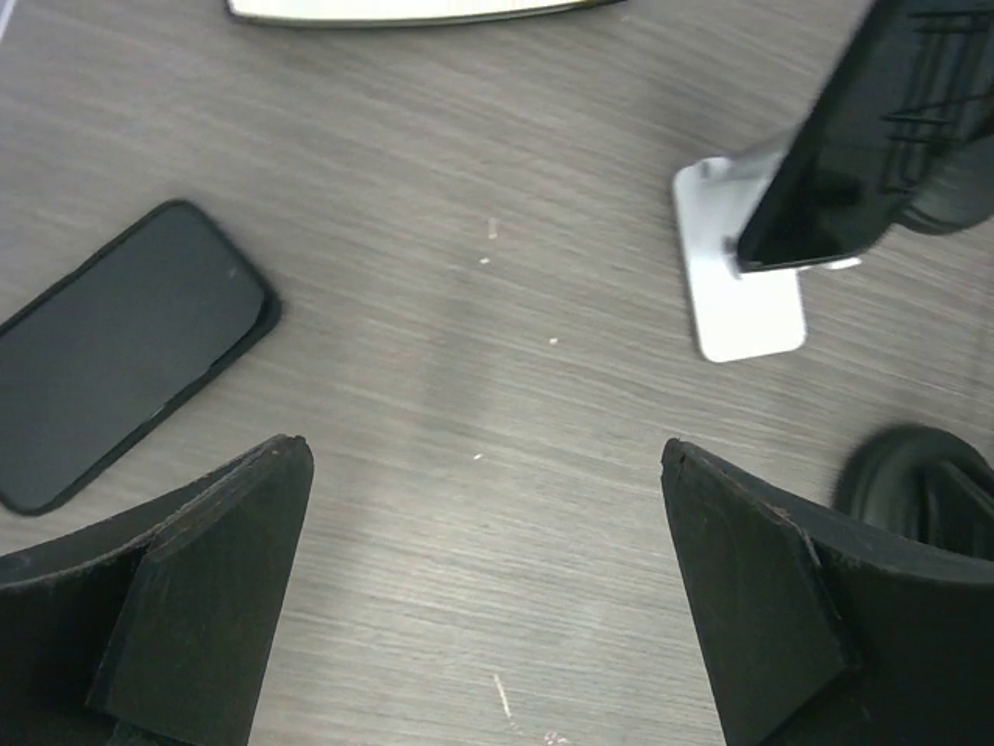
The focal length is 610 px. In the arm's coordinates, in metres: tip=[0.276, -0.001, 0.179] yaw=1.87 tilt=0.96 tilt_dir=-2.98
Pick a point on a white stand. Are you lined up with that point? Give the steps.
White stand: at (747, 314)
Going straight down, the gripper lands at: (425, 434)
Gap right in the picture ≈ 0.178 m
Gap up in the picture ≈ 0.065 m
Picture right, in the arm's axes = (cos(yaw), sin(yaw)) = (cos(1.87), sin(1.87)) = (-0.295, 0.956)
Picture up, in the arm's axes = (-sin(yaw), cos(yaw)) = (-0.956, -0.295)
Move = gap right × picture right + gap up × picture up = 0.178 × (-0.295, 0.956) + 0.065 × (-0.956, -0.295) = (-0.115, 0.151) m
Target = tip + move = (0.276, -0.001) + (-0.115, 0.151) = (0.161, 0.150) m
Distance to move = √((-0.115)² + 0.151²) = 0.190 m
Lined up (within 0.02 m)? 0.190 ≥ 0.02, so no
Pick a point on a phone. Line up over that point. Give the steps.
Phone: at (132, 333)
Going straight down, the gripper lands at: (425, 434)
Gap right in the picture ≈ -0.135 m
Gap up in the picture ≈ 0.048 m
Picture right, in the arm's axes = (cos(yaw), sin(yaw)) = (cos(1.87), sin(1.87)) = (-0.295, 0.956)
Picture up, in the arm's axes = (-sin(yaw), cos(yaw)) = (-0.956, -0.295)
Move = gap right × picture right + gap up × picture up = -0.135 × (-0.295, 0.956) + 0.048 × (-0.956, -0.295) = (-0.006, -0.143) m
Target = tip + move = (0.276, -0.001) + (-0.006, -0.143) = (0.270, -0.144) m
Distance to move = √((-0.006)² + (-0.143)²) = 0.143 m
Already lined up (within 0.02 m)? 0.143 ≥ 0.02, so no
